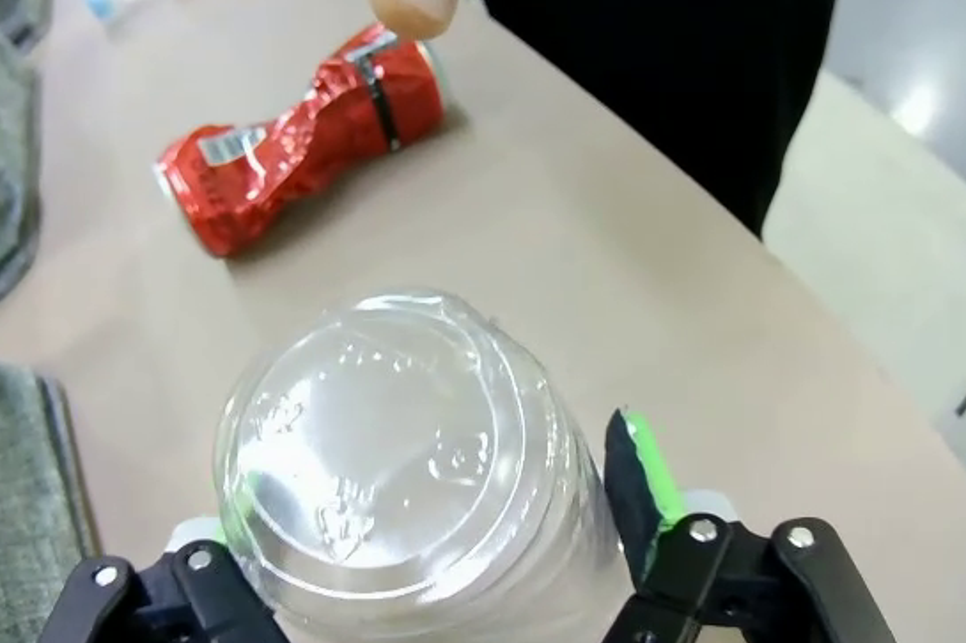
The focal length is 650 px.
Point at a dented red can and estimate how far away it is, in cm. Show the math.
Pixel: (302, 144)
Edge pixels: (182, 213), (431, 57)
Apparent size = sqrt((431 - 182)^2 + (213 - 57)^2) = 294 px
Actual size ≈ 11.7 cm
Distance = focal length * actual size / apparent size = 650 * 11.7 / 294 = 25.9 cm
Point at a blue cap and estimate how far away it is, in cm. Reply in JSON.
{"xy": [98, 0], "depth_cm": 45.1}
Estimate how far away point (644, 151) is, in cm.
24.7
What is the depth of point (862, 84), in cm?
128.7
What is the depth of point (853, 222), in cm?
113.9
